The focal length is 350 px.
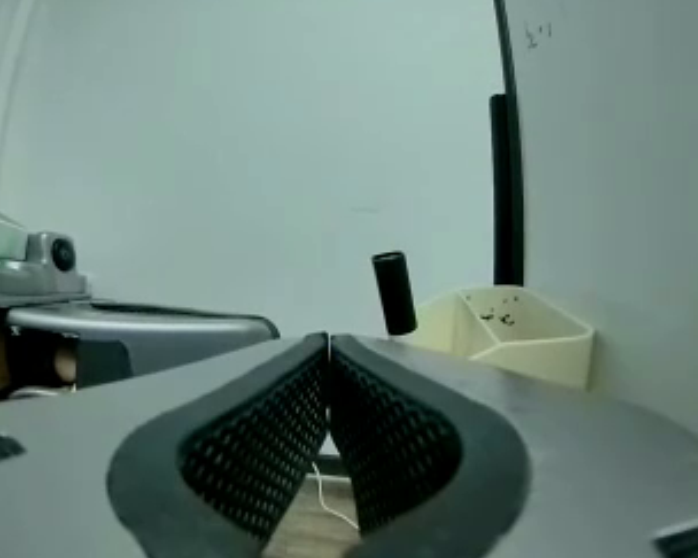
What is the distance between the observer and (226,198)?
128.6 cm

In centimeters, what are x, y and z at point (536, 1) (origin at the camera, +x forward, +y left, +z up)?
(19.7, -15.6, 20.4)

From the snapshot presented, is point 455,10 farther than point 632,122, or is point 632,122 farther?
point 455,10

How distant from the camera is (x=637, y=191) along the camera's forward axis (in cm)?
14.1

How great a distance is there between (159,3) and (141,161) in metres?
0.793

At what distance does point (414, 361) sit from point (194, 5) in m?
1.750

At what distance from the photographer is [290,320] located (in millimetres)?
1361

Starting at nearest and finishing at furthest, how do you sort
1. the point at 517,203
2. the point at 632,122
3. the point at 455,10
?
the point at 632,122 < the point at 517,203 < the point at 455,10

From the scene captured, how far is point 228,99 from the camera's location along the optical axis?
3.977 feet

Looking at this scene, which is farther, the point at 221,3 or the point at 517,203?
the point at 221,3

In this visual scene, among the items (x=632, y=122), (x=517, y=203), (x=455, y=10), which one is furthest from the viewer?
(x=455, y=10)

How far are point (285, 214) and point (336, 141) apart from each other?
0.341 meters

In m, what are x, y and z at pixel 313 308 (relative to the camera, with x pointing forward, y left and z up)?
(1.348, 0.133, -0.114)

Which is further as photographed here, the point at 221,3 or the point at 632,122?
the point at 221,3

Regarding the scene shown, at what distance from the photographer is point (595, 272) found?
18.4 centimetres

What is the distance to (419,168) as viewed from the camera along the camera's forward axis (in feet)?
4.055

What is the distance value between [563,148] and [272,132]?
1.212m

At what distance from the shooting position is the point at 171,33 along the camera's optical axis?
1.165m

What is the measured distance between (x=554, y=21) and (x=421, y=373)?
0.253m

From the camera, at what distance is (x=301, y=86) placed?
119.0 centimetres

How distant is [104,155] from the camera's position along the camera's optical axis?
128.5 centimetres

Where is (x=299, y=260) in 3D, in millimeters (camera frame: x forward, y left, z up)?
(1315, 184, 65)

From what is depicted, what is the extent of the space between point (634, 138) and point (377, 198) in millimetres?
1150
